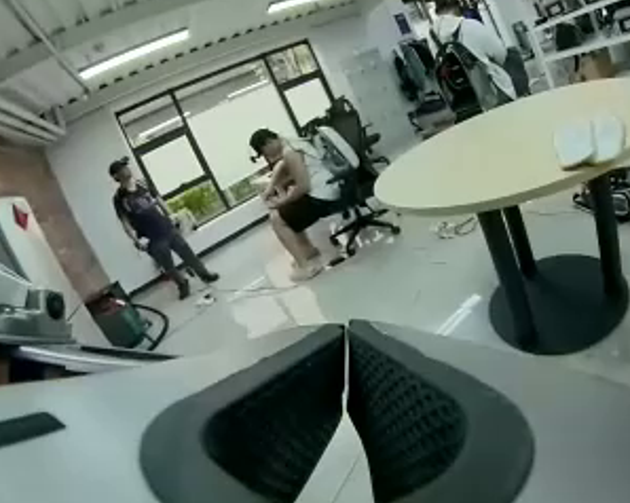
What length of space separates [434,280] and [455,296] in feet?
0.71

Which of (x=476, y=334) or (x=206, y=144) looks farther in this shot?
(x=206, y=144)

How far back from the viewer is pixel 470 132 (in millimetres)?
1139

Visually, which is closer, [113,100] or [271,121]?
[113,100]

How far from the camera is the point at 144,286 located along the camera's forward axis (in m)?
4.76

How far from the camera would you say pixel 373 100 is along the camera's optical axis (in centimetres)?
502.4

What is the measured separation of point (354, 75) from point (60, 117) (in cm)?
463.6

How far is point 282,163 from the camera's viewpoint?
2.40m

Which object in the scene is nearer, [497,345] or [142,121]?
[497,345]

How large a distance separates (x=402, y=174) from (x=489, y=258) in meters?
0.90

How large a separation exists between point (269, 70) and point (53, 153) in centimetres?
368.9

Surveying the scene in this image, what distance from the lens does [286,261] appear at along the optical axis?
3.18m

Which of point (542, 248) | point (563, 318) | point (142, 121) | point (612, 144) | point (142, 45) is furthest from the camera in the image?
point (142, 121)

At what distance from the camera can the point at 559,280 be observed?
1203 mm

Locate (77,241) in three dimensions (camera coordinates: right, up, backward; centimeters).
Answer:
(-322.3, -2.1, -394.9)

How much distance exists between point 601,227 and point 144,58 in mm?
5066

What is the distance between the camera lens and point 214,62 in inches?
178.80

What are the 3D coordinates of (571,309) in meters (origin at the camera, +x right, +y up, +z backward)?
(0.983, -0.281, -1.058)

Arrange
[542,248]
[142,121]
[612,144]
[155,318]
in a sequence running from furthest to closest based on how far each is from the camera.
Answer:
[142,121], [155,318], [542,248], [612,144]

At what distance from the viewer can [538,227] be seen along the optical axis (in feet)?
5.16

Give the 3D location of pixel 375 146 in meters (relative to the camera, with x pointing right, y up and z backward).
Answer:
(1.022, 1.763, -5.174)

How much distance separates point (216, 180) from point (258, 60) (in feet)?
7.28

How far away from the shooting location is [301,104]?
5.26m
